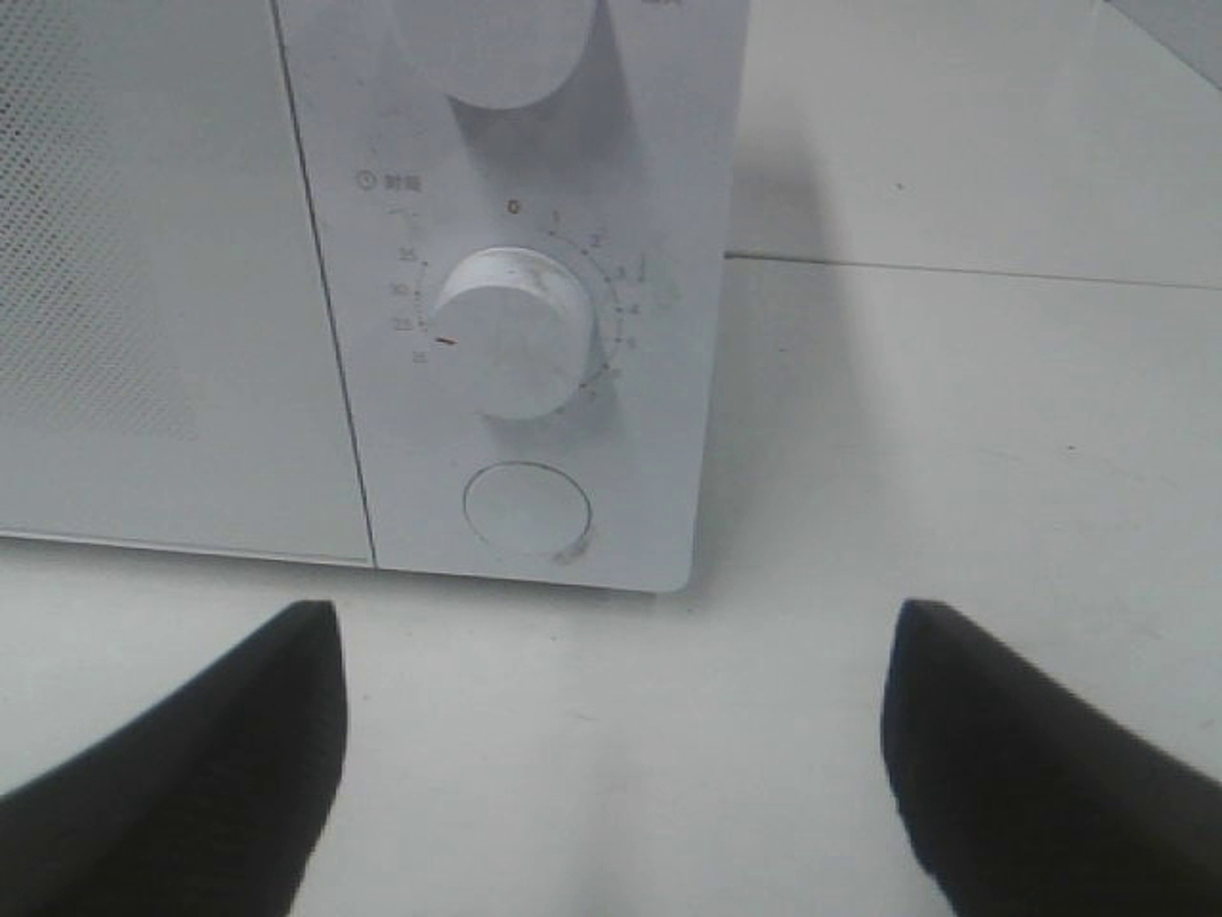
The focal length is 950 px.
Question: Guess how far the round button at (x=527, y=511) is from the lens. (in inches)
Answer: approximately 10.4 in

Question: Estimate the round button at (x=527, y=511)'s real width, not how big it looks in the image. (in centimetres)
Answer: approximately 3.5 cm

